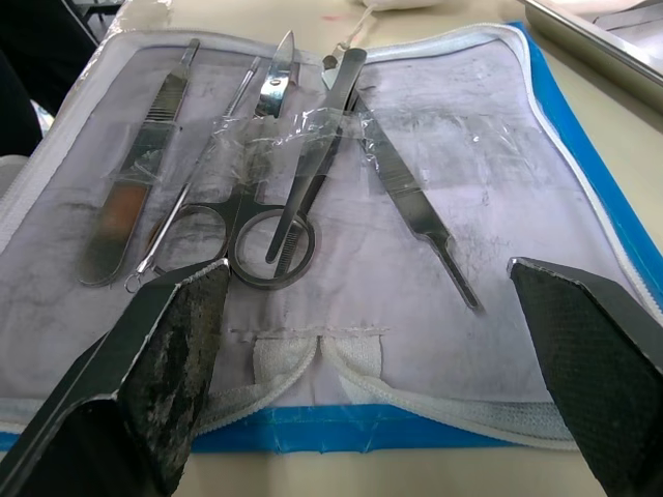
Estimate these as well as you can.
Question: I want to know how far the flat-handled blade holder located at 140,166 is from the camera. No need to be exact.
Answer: Approximately 12 cm.

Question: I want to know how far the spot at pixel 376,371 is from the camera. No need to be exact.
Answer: Approximately 9 cm.

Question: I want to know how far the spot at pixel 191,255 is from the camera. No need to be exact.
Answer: Approximately 11 cm.

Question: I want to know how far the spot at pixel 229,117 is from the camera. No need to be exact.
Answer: Approximately 14 cm.

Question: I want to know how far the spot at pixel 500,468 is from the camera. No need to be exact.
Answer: Approximately 8 cm.

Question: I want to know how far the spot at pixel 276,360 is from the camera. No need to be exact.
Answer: Approximately 9 cm.

